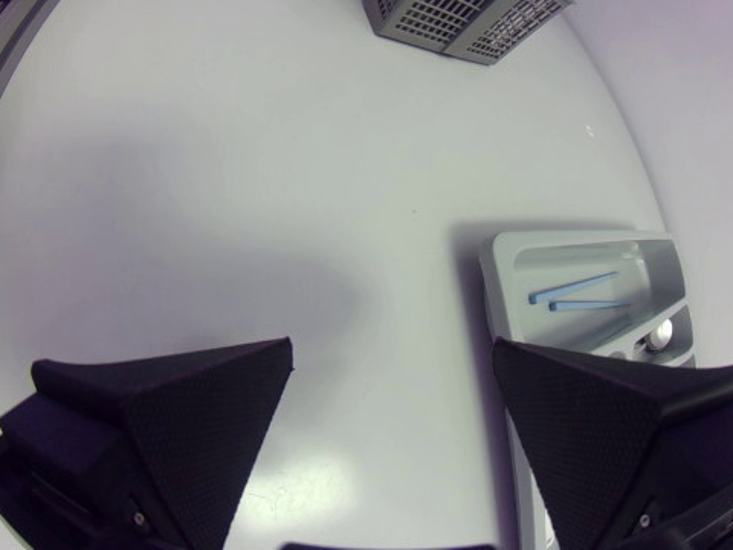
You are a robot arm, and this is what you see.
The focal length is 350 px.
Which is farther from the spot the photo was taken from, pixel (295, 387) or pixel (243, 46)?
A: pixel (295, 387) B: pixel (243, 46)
B
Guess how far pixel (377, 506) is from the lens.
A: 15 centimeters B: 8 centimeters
A
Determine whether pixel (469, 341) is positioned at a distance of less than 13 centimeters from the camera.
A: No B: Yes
A
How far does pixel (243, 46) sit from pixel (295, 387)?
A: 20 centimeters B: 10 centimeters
A
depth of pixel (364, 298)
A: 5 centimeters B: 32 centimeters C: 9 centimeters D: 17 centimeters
D
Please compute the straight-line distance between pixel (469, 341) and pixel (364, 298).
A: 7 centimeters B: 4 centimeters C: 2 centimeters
A
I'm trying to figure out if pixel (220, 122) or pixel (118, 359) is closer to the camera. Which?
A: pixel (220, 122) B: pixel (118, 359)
B
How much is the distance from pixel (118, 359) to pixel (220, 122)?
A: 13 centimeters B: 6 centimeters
A
